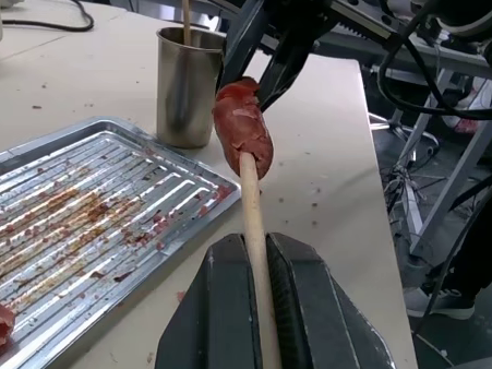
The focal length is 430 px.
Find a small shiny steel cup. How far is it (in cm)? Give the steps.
Location: (189, 68)
Edges: (190, 46), (190, 147)
Apparent span = 147 - 46 = 101 px
Actual span ~ 8.5 cm
Distance = focal length * actual span / apparent span = 430 * 8.5 / 101 = 36.2 cm
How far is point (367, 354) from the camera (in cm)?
6.4
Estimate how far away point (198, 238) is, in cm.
26.3
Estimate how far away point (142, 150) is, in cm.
34.1
